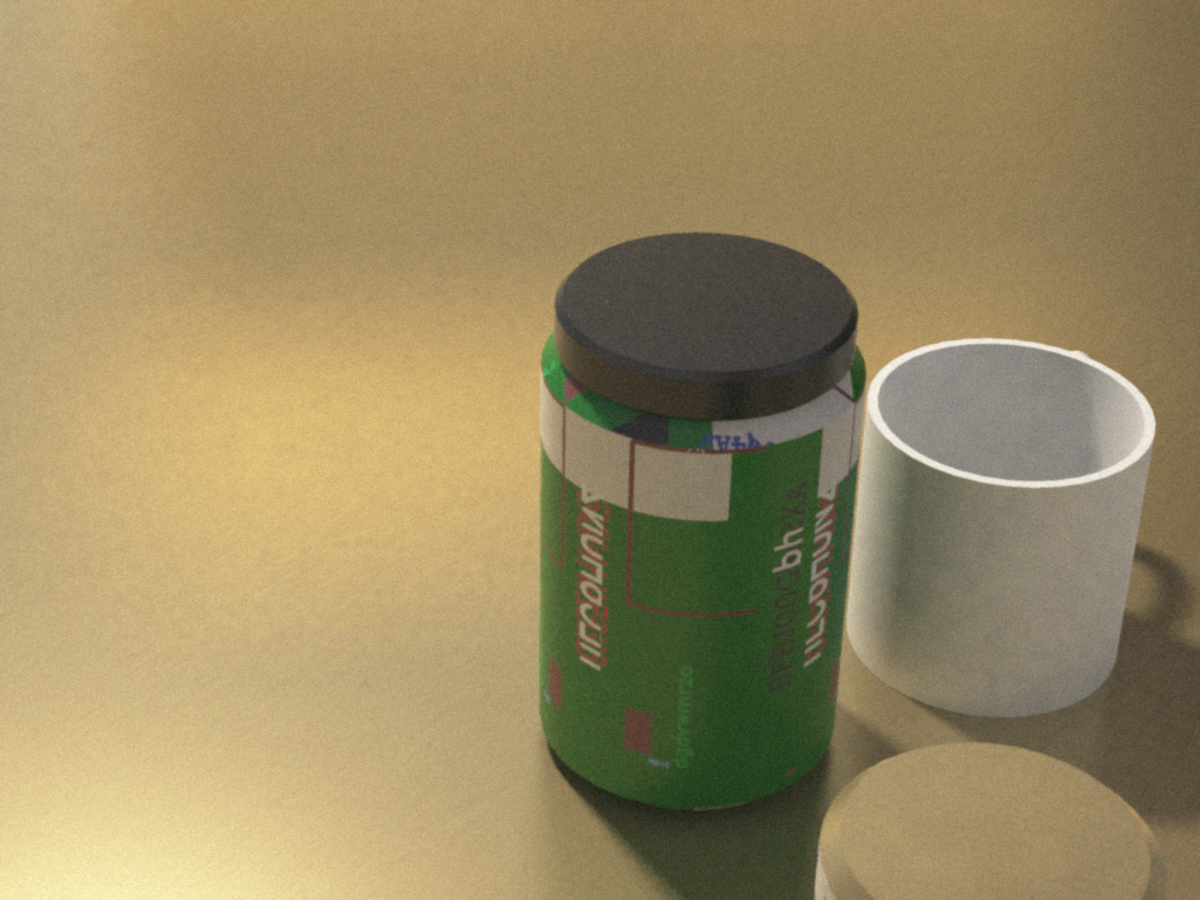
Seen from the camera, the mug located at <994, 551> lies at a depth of 0.672 m.
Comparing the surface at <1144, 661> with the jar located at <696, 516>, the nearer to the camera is the jar located at <696, 516>.
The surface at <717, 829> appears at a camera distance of 0.659 m.
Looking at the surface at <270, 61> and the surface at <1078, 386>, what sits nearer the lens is the surface at <1078, 386>.
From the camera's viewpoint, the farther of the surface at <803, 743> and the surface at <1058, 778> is the surface at <803, 743>.
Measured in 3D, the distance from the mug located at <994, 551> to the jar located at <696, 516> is 0.113 m.
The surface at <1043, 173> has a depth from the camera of 1.030 m.
